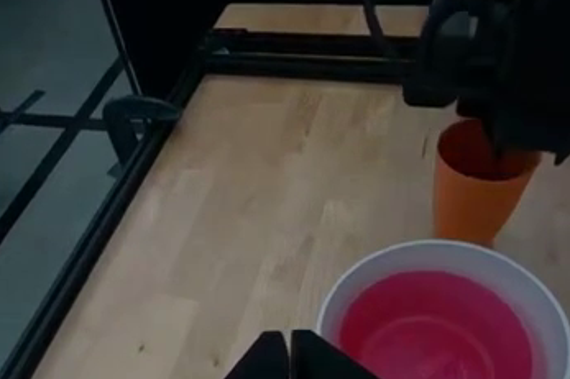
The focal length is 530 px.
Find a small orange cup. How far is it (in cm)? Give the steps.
Position in the image: (482, 181)
Edge pixels: (435, 167), (515, 207)
Span in the image = sqrt((515 - 435)**2 + (207 - 167)**2) = 89 px
Actual span ~ 7.1 cm
Distance = focal length * actual span / span in the image = 530 * 7.1 / 89 = 42.3 cm
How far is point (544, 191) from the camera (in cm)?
53.2
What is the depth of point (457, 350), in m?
0.395
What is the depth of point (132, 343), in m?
0.499
